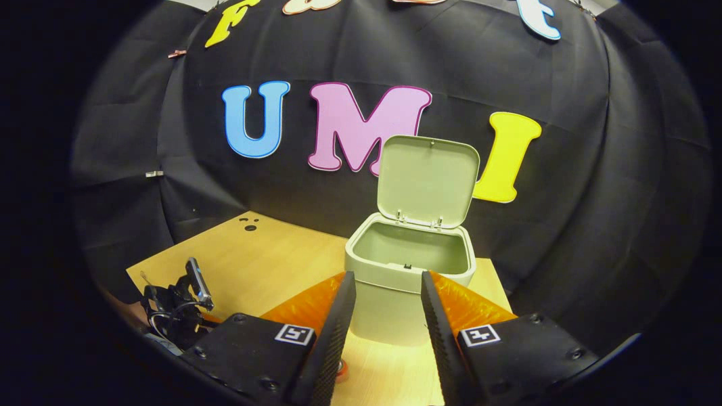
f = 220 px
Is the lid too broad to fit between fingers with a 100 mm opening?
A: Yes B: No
A
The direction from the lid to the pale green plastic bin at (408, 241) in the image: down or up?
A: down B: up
A
